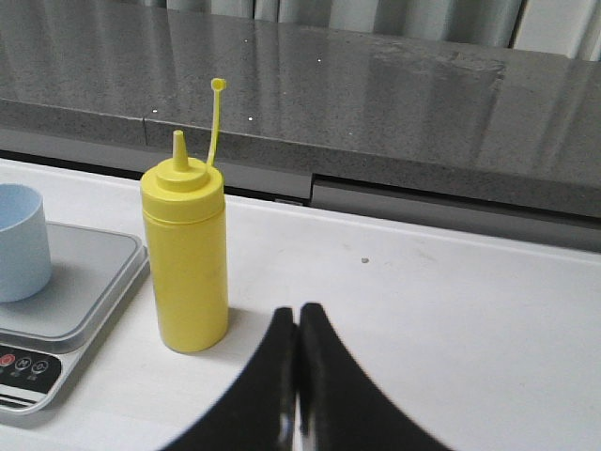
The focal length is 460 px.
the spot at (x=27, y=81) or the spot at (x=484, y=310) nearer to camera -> the spot at (x=484, y=310)
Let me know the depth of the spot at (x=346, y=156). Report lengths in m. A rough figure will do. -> 0.56m
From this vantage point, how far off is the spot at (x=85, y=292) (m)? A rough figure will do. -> 0.41m
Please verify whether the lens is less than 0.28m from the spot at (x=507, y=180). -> no
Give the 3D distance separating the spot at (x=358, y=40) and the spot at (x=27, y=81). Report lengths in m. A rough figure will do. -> 0.64m
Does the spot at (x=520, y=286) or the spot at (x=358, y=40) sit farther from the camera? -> the spot at (x=358, y=40)
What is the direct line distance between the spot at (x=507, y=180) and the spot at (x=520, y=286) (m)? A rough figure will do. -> 0.12m
